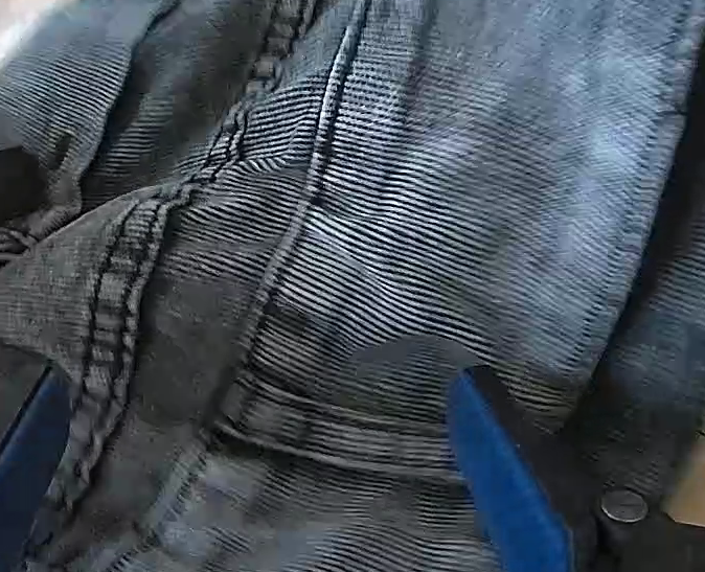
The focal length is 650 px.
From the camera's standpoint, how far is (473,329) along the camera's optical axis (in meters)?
0.11

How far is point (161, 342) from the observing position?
118 mm

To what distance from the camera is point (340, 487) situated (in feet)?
0.36

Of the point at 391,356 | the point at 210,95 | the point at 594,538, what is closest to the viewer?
the point at 594,538

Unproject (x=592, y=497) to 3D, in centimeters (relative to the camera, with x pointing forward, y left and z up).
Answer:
(7.7, -3.2, -2.8)

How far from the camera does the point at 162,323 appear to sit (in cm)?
11.8

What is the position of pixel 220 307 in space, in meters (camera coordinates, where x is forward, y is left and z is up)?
(0.119, 0.025, -0.004)

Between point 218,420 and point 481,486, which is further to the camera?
point 218,420

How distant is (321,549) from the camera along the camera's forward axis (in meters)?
0.10

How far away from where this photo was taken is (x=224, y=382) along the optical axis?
0.12m

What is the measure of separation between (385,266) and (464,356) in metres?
0.02

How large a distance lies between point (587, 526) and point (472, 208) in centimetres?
6.0

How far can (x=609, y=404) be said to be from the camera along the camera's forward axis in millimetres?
116

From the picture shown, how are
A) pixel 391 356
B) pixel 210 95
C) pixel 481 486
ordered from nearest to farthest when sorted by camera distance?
pixel 481 486, pixel 391 356, pixel 210 95

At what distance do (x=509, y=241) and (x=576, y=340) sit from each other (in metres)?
0.02

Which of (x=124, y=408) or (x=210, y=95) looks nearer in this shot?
(x=124, y=408)

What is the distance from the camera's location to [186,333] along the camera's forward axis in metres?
0.12

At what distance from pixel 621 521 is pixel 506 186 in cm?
6.3

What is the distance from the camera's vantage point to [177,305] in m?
0.12

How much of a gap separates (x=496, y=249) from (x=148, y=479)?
0.246 feet

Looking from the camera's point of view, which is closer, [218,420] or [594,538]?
[594,538]

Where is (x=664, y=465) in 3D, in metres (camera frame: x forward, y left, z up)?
(0.118, -0.065, -0.038)
